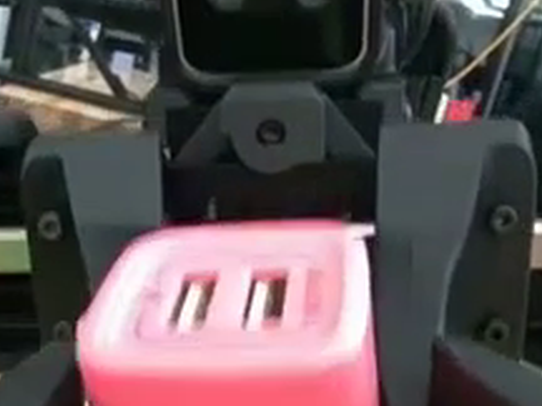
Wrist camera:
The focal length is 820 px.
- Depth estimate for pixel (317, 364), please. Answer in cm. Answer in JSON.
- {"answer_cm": 8.7}
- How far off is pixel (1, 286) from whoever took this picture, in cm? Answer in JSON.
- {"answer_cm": 18.0}
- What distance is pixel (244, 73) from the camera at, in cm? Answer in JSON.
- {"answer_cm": 18.3}
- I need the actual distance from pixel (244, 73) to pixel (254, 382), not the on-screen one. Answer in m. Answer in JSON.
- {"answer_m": 0.108}
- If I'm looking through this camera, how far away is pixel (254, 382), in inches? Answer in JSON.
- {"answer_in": 3.4}
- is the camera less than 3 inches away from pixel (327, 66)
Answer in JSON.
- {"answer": false}
